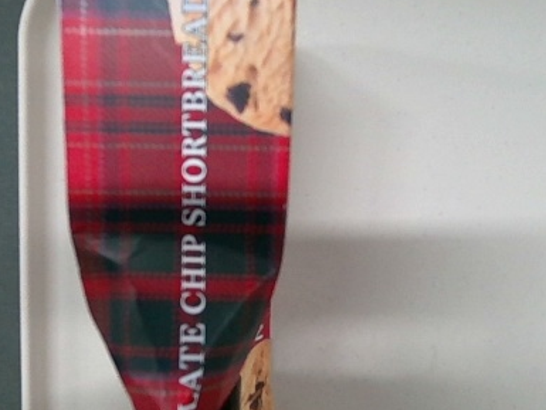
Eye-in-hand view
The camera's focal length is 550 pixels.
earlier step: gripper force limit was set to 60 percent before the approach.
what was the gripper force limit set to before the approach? it was set to 60 percent.
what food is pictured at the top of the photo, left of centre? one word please cookie
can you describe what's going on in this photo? a red and dark green tartan package of chocolate chip shortbread sits on the left over a plain off-white surface with a raised rim. it has cookie pictures and pale lettering running up its side. the right side of the view is mostly empty, with a soft shadow across it.
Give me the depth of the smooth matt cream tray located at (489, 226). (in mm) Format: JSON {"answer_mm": 211}
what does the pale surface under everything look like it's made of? probably smooth plastic
